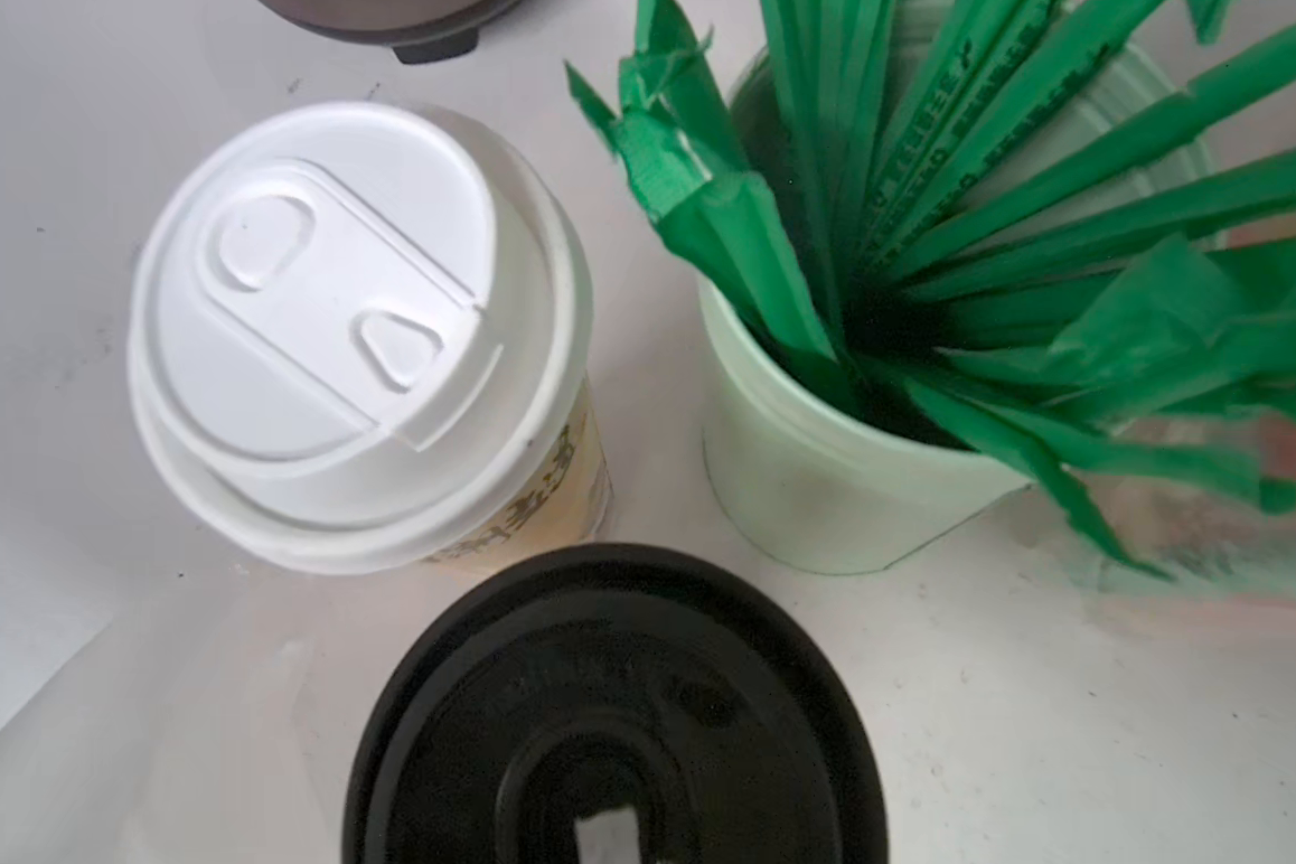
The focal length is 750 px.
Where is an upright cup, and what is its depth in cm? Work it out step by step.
Location: (612, 752)
Opposite edges: (341, 858), (888, 858)
Span in pixels = 888 - 341 = 547 px
Actual span: about 8.4 cm
Distance = focal length * actual span / span in pixels = 750 * 8.4 / 547 = 11.5 cm
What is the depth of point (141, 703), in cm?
31.0
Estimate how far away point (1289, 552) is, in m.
0.164
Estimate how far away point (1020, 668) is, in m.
0.283
